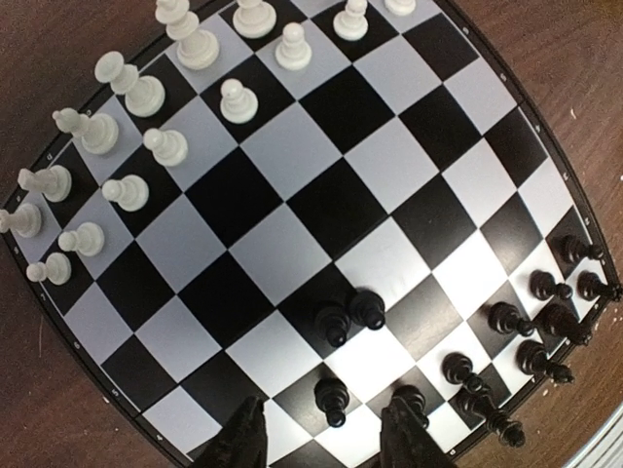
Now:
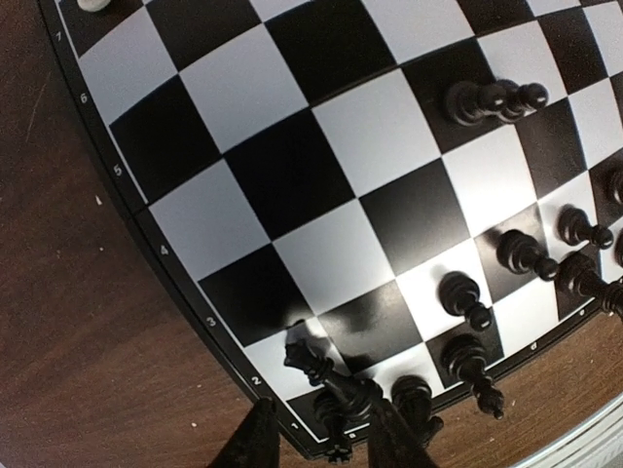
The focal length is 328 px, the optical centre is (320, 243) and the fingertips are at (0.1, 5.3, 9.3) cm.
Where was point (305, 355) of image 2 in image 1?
out of view
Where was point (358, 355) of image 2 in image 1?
out of view
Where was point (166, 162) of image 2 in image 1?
[144, 388]
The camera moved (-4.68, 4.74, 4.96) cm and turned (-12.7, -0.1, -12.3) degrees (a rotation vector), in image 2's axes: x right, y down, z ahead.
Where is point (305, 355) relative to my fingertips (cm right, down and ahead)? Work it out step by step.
In image 1: out of view, so can't triangulate
Depth by eye ≈ 11.4 cm
Right of the camera = (x - centre x) · depth / focal length = (305 - 320) · 11.4 / 328 = -0.5 cm
Down from the camera = (y - centre y) · depth / focal length = (355 - 243) · 11.4 / 328 = 3.9 cm
From the fingertips = (right, down, depth) - fingertips = (-0.5, 3.9, 11.4) - (0.1, 5.3, 9.3) = (-0.6, -1.4, 2.1) cm
Between the fingers? no
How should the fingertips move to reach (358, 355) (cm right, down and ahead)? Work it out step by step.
In image 1: out of view, so can't triangulate
Depth by eye ≈ 12.2 cm
Right of the camera ≈ 1.5 cm
Down from the camera ≈ 4.3 cm
From the fingertips = (right, down, depth) - fingertips = (1.5, 4.3, 12.2) - (0.1, 5.3, 9.3) = (1.4, -1.0, 2.9) cm
Between the fingers? no
